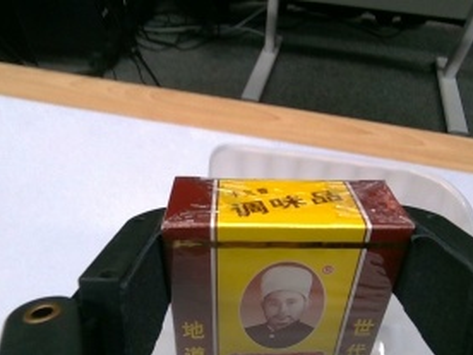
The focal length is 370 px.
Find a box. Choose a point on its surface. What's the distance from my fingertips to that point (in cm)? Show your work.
Where the fingertips would meet: at (280, 227), depth ≈ 11.2 cm
Box: at (285, 247), depth ≈ 8.4 cm
Ahead = object depth - fingertip depth = 8.4 - 11.2 = -2.8 cm
Right of the fingertips ≈ -0.1 cm
Down from the fingertips ≈ 0.3 cm
Total distance = √(ahead² + right² + down²) = √((-2.8)² + (-0.1)² + 0.3²) = 2.8 cm
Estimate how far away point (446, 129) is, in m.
1.416
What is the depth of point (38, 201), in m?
0.276
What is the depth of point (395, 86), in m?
1.579
